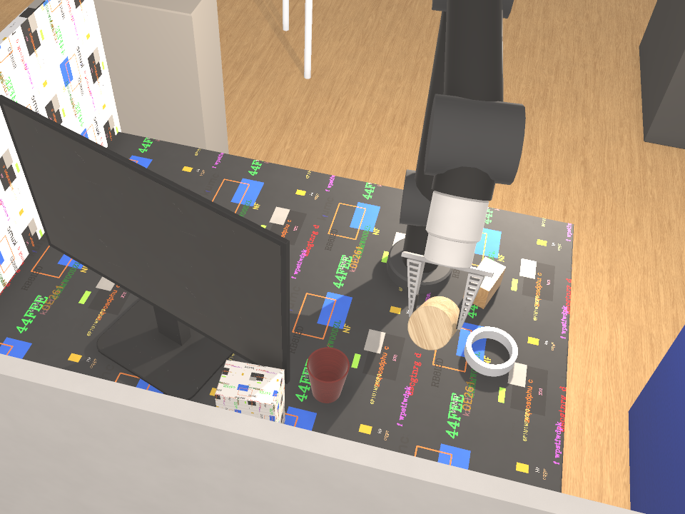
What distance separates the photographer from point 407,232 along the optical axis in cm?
142.4

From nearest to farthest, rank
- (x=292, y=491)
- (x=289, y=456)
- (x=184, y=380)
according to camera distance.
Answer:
(x=289, y=456)
(x=292, y=491)
(x=184, y=380)

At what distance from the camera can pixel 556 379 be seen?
1.353m

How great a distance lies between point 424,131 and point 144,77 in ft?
4.164

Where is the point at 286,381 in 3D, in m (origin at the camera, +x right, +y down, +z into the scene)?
(-0.090, 0.200, 1.188)

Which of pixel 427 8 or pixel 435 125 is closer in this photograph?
pixel 435 125

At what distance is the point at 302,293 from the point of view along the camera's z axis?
145.9cm

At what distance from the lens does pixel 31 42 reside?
52.99 inches

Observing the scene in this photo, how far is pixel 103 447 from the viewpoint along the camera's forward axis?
0.749 metres

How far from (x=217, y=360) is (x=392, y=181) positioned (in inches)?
58.39

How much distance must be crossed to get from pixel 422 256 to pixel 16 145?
689 mm

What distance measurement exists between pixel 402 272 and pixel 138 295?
0.505m

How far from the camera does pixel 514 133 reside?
0.879m

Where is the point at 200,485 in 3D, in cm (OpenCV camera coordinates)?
(-14.5, 23.4, 75.8)

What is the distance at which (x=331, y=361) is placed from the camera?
129.3cm

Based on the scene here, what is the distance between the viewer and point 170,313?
1.267 metres

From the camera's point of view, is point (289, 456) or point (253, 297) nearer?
point (289, 456)
